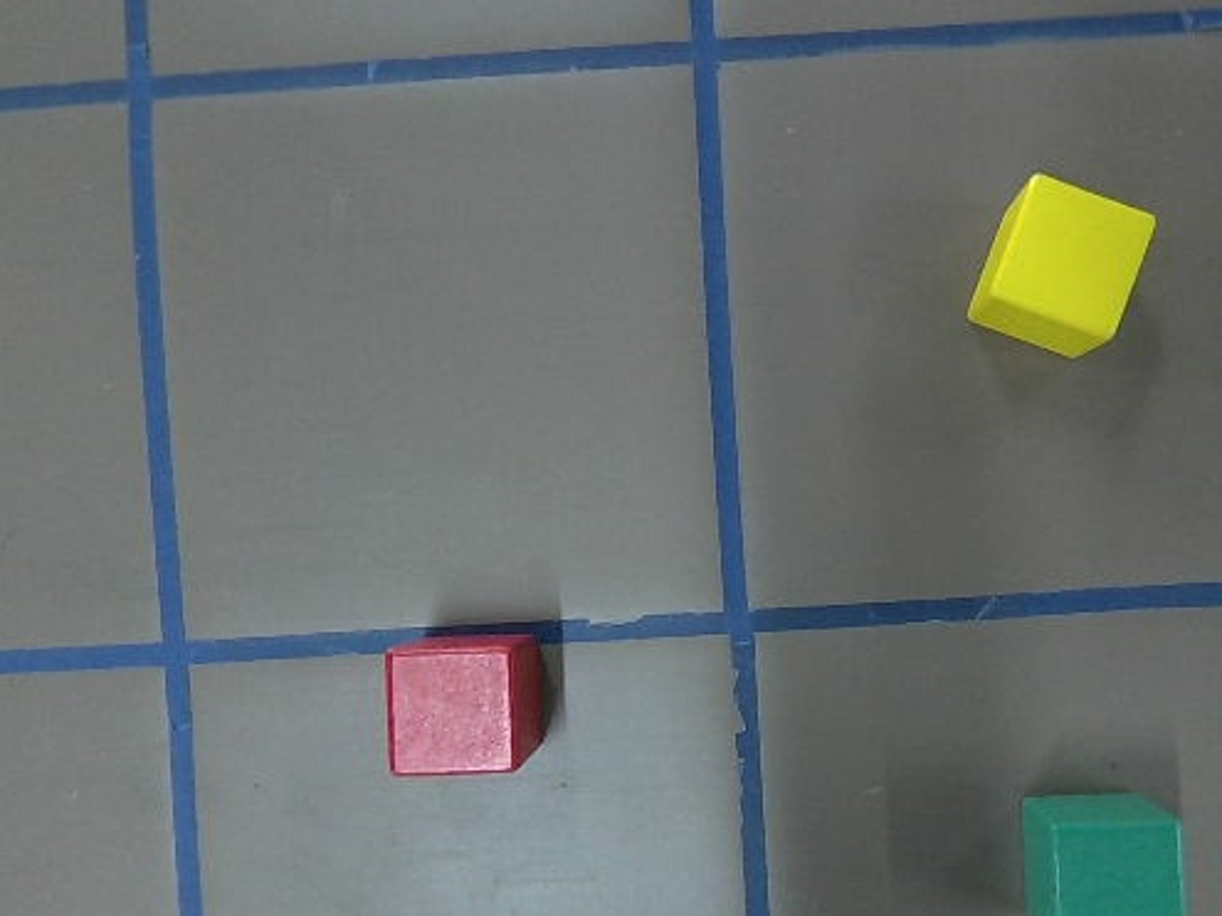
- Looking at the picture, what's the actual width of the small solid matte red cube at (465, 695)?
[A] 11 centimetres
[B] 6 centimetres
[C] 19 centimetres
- B
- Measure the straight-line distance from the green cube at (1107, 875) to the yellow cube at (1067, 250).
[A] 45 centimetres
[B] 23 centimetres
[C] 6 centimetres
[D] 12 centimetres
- B
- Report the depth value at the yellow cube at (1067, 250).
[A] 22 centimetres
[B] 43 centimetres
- B
